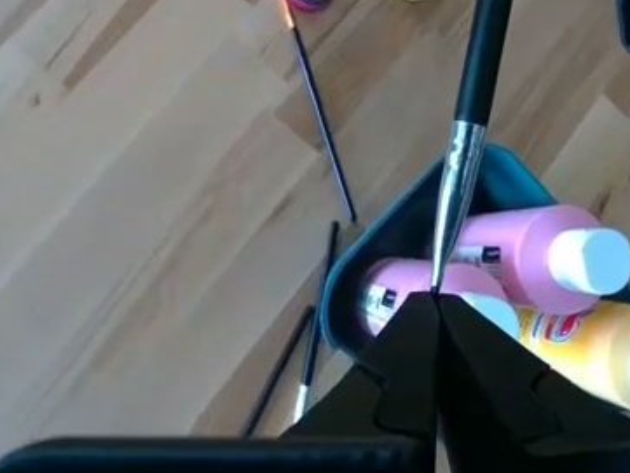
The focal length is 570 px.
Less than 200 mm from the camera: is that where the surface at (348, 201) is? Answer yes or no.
No
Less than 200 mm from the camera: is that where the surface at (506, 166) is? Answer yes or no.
No
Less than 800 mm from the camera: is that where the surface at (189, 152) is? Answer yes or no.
Yes
